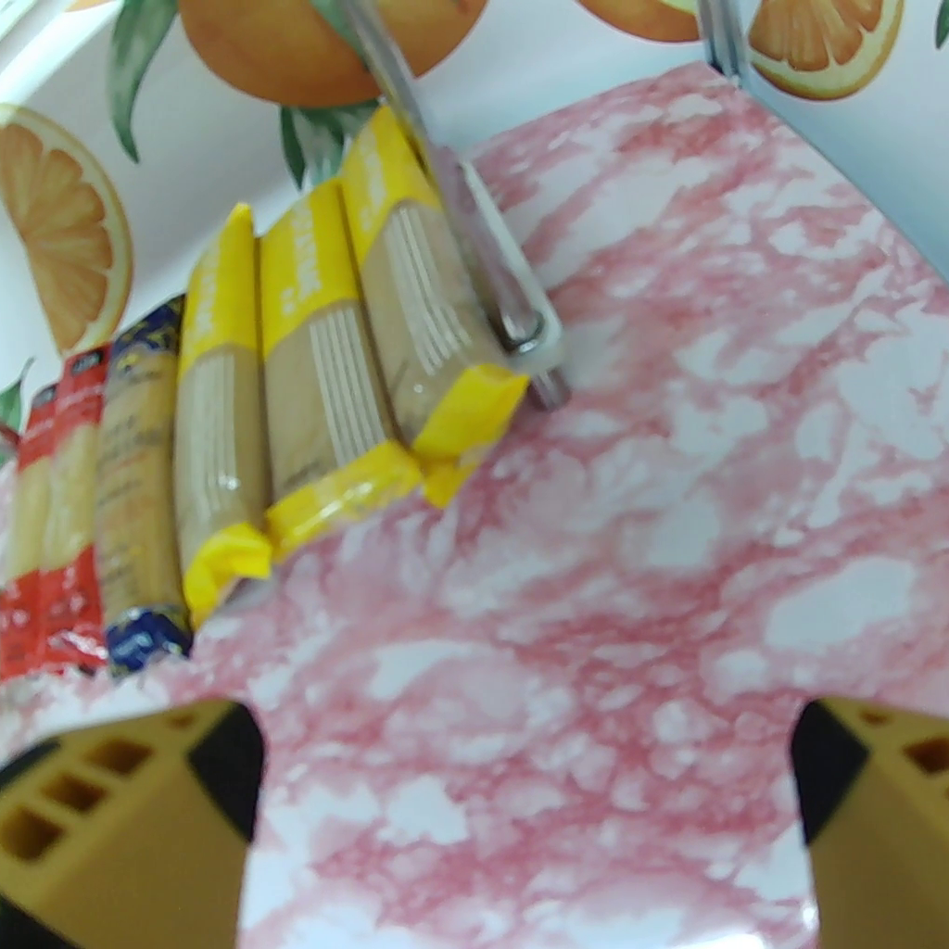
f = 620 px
Q1. The yellow PASTATIME pack at 220,456 sideways from the fingers: how far? Tell me briefly.
A1. 16.0 cm left or so.

Q2. Lateral shift needed to align the end effector with the yellow spaghetti pack at 455,393? Tell me briefly.
A2. 3.2 cm left, more or less.

Q3. Along the approach direction, how far is the yellow PASTATIME pack at 220,456 past the fingertips? Tell me briefly.
A3. I'd say 19.9 cm.

Q4. How deep is the yellow spaghetti pack at 455,393 relative to the fingertips, in the gripper's pointing direction? Tell me briefly.
A4. I'd say 18.3 cm.

